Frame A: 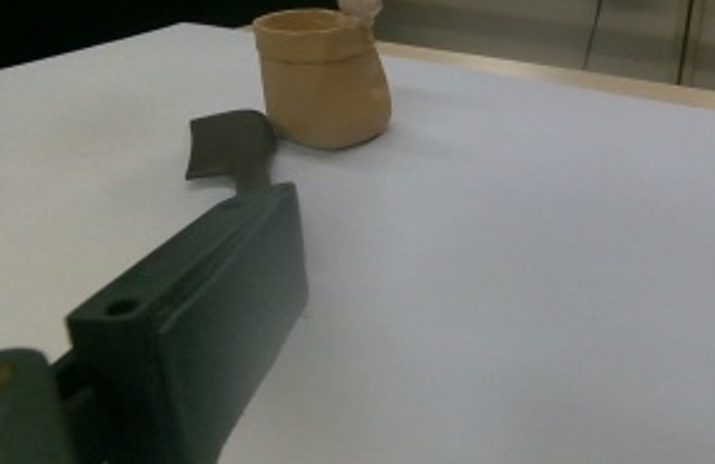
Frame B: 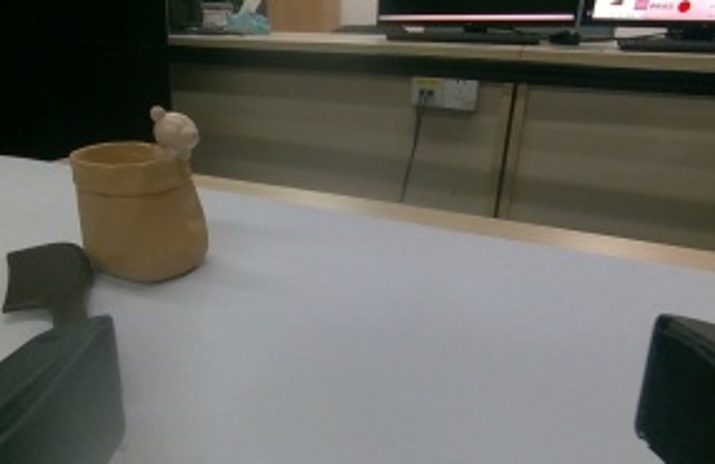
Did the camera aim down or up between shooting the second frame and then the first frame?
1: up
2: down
2: down
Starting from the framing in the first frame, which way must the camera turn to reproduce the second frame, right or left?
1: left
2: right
2: right
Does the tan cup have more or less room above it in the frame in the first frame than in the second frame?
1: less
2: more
1: less
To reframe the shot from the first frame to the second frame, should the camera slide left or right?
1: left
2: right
2: right
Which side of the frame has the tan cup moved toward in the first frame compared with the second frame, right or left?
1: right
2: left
1: right
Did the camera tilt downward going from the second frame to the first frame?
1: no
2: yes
2: yes
